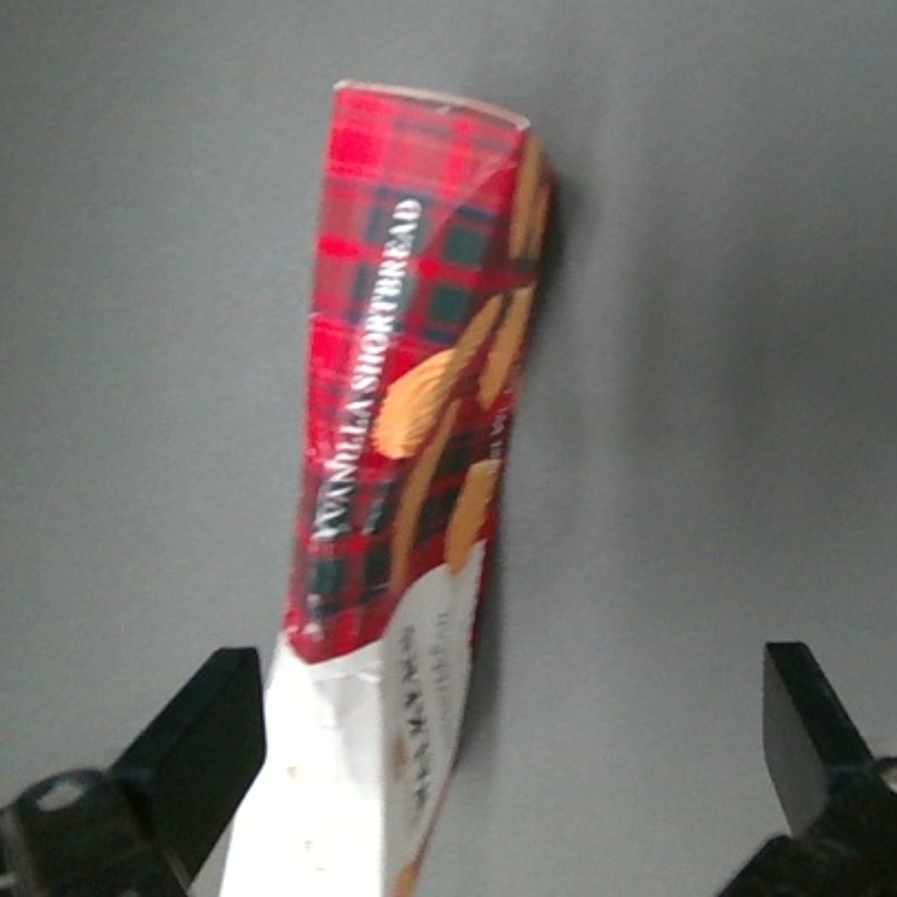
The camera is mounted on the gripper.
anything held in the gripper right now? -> No, the jaws are apart with nothing gripped between them.
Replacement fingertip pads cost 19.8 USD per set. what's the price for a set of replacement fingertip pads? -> A set costs 19.8 USD.
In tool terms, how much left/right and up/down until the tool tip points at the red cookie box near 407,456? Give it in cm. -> You'd go 2.4 cm to the left and 3.0 cm up.
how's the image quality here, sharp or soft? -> It's soft and a bit grainy, with the smaller print too blurred to read.
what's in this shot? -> A red tartan vanilla shortbread carton, with a white section at its lower end, lies on a plain grey surface.
